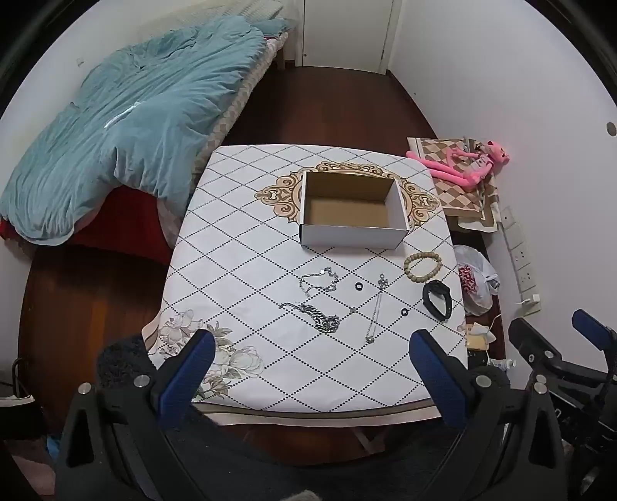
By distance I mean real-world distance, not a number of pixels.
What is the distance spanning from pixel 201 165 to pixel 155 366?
0.48 meters

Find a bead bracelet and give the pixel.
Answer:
(423, 266)

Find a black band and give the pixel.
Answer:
(437, 298)

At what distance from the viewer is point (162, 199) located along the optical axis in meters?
0.42

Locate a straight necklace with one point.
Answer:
[375,309]

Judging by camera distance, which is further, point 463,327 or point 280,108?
point 280,108

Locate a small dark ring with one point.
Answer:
(358, 286)

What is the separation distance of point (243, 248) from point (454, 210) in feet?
2.55

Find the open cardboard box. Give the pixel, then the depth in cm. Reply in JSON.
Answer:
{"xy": [353, 210], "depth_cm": 46.0}

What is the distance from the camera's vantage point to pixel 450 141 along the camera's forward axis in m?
0.89

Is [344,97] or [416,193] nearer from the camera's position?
[416,193]

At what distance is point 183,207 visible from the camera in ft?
1.50

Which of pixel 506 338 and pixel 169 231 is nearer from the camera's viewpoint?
pixel 169 231

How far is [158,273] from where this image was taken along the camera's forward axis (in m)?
0.83

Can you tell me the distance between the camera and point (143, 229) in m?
0.52

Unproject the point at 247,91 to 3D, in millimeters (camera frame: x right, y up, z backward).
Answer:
(-253, 687, -748)

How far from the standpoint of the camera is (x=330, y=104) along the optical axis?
1411mm

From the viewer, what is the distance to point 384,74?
179.8 cm

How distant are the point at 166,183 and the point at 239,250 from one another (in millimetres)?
221

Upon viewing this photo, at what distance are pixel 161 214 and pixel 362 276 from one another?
1.566 feet

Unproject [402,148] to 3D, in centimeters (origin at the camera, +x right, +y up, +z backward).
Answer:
(55.8, 68.8, -123.8)

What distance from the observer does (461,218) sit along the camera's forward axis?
0.78 meters

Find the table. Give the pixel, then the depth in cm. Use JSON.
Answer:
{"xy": [239, 269], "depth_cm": 40.0}
